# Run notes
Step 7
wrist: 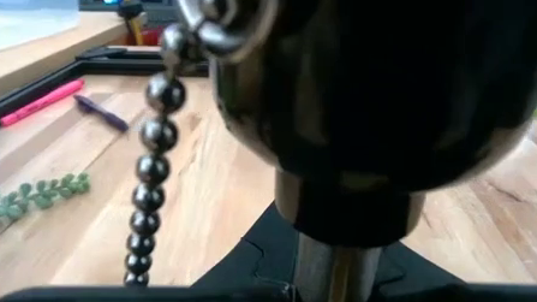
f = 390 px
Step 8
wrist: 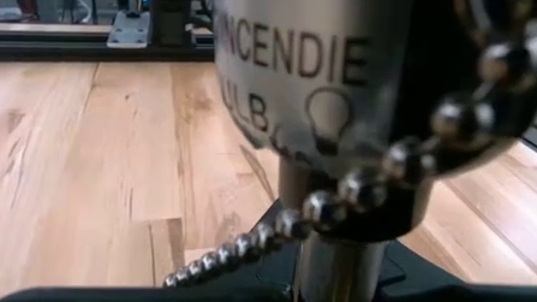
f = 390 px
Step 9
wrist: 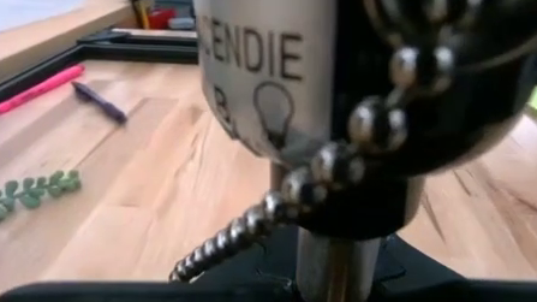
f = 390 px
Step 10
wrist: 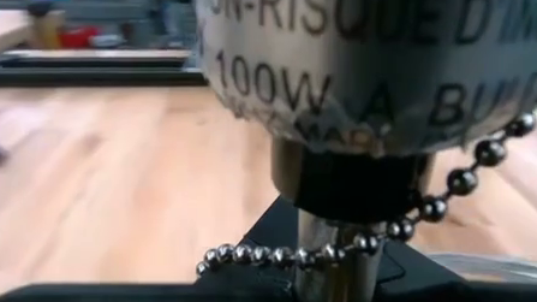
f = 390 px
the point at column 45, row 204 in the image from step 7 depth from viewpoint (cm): 26.2
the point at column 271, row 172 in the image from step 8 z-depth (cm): 28.0
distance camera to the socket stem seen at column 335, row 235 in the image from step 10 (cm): 5.9
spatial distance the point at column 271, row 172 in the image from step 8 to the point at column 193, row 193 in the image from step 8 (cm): 5.9
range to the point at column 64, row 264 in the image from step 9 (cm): 22.3
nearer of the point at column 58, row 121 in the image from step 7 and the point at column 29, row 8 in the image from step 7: point at column 58, row 121 in the image from step 7
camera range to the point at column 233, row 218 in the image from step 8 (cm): 23.8
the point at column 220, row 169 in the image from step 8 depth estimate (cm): 27.7
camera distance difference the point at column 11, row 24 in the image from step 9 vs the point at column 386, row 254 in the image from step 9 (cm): 52.4
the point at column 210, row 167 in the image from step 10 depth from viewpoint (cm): 31.0
